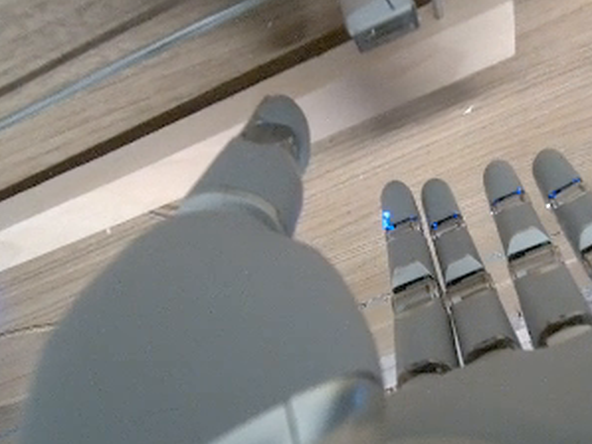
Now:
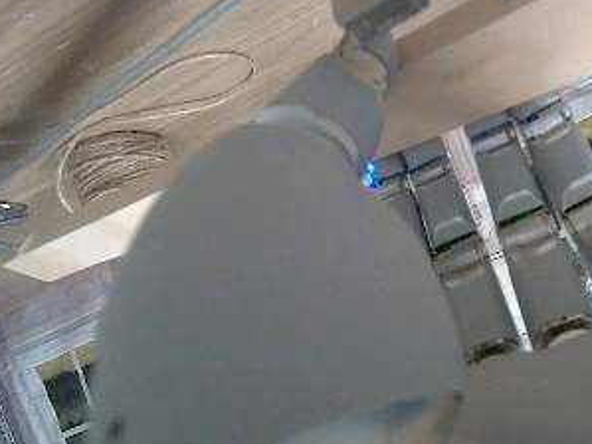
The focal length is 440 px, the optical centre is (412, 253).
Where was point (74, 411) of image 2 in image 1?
out of view
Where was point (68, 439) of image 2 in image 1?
out of view
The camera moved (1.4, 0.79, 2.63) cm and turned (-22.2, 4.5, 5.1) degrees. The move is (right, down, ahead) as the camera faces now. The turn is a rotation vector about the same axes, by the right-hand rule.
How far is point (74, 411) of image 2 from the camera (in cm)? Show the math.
Same point in image 1: out of view, so can't triangulate
Depth by eye ≈ 79.4 cm
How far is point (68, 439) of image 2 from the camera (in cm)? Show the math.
Same point in image 1: out of view, so can't triangulate
Depth by eye ≈ 80.2 cm
